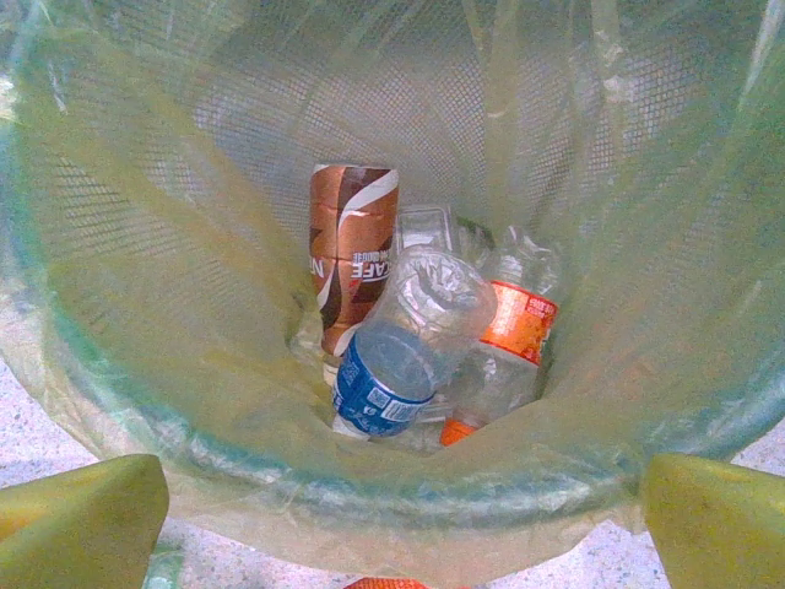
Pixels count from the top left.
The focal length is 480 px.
Prompt: Camera's-eye view: which sideways move, right or left, would carry the gripper clear of the orange-labelled bottle at pixel [515, 324]?
A: left B: right
Response: A

Prompt: With only rightward moves allowed in the camera's view, which of the orange-labelled bottle at pixel [515, 324] or the brown bottle at pixel [352, 239] should be moved to close the gap between them?
A: the orange-labelled bottle B: the brown bottle
Response: B

